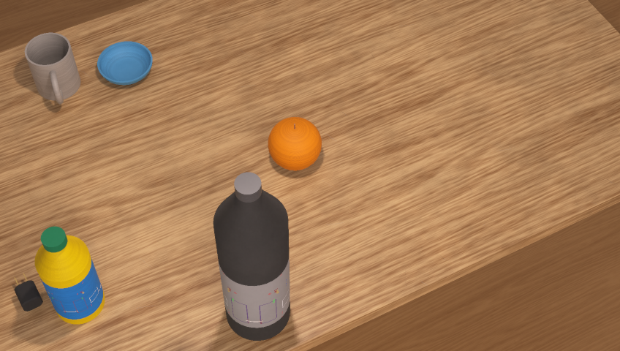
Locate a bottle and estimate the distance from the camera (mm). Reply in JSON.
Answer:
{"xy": [69, 276], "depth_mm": 1187}

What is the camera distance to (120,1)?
2.65m

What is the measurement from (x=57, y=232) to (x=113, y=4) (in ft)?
5.22

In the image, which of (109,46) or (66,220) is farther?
(109,46)

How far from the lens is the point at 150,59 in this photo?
5.010 feet

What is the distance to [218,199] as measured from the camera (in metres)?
1.40

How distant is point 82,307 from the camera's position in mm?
1254

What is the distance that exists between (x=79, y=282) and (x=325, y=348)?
940 millimetres

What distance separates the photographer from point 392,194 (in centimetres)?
141.1

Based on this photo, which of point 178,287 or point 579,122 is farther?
point 579,122

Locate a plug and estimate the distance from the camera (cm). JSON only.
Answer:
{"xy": [28, 295], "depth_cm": 128.2}

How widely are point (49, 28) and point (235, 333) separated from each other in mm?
1569

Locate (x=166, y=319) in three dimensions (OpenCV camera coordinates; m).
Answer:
(-0.196, 0.196, 1.291)

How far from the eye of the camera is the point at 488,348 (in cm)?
205.7

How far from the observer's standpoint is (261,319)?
122.2cm

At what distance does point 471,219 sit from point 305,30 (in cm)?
44.6

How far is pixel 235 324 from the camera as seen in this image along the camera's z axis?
4.124ft

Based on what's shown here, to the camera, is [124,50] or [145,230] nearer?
[145,230]

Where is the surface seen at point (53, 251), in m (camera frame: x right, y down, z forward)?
(-0.314, 0.093, 1.163)
